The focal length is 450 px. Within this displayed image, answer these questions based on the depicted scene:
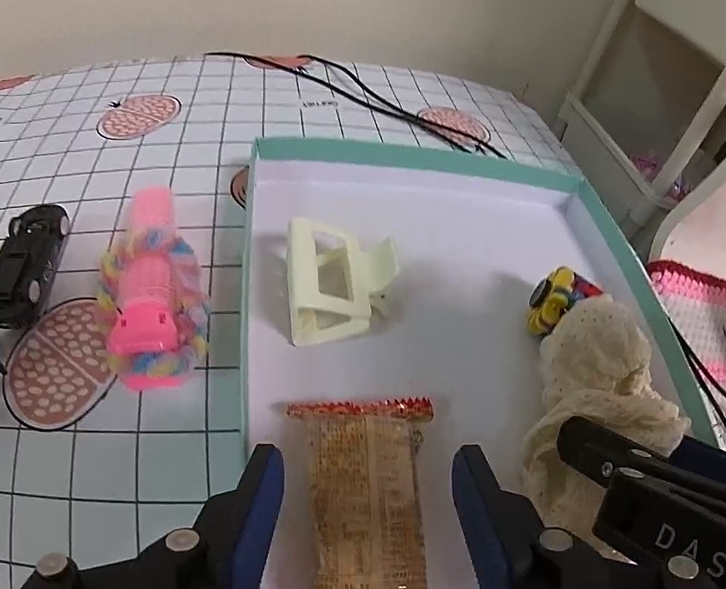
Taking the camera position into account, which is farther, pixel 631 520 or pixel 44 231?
pixel 44 231

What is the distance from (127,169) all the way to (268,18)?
0.262 m

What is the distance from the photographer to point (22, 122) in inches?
10.99

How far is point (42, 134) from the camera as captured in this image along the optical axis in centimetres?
27.1

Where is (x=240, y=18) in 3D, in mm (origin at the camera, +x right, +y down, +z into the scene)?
(-127, -295, 396)

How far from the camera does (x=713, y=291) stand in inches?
12.52

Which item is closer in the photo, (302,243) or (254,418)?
(254,418)

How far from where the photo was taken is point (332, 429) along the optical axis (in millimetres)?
152

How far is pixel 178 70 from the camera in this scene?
35.3 cm

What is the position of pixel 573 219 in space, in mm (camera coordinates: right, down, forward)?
(154, -58, 302)

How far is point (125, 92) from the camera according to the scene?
32.1 cm

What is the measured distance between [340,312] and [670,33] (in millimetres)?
601

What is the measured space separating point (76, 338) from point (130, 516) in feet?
0.290

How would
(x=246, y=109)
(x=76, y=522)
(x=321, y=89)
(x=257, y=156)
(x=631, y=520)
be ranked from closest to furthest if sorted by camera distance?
(x=631, y=520)
(x=76, y=522)
(x=257, y=156)
(x=246, y=109)
(x=321, y=89)

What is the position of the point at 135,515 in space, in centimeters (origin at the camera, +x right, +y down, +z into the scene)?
(-8.7, 8.1, 13.8)

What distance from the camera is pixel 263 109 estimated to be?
32.5 cm

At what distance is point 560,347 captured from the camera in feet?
0.606

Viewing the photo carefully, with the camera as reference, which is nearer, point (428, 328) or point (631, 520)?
point (631, 520)

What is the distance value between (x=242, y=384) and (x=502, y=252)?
0.180 meters

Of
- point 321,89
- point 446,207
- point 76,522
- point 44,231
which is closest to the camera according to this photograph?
point 76,522

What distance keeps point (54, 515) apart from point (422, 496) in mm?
150

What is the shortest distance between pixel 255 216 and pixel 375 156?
0.082 metres

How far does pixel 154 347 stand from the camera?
0.498ft
